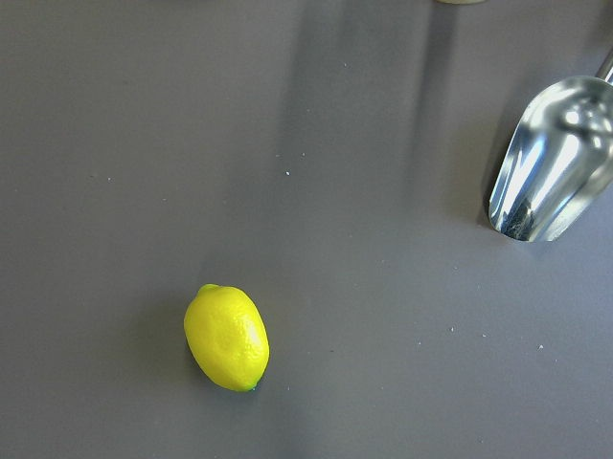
So how far away from us is the spot at (390,440) in this picture? Round it. Write numbers in words. Answer: Thirty-nine centimetres.
How far is the spot at (547,364) from where the picture was taken? Round it. Write numbers in words. Answer: Forty centimetres.
Can you tell how far the spot at (331,186) is from the camera? Round it. Write numbers in words. Answer: Forty-one centimetres.
the depth at the spot at (544,77)? Round it. Write numbers in words. Answer: Forty-two centimetres.
What distance separates the spot at (134,75) from the camera? Round it. Write numbers in words. Answer: Forty-two centimetres.
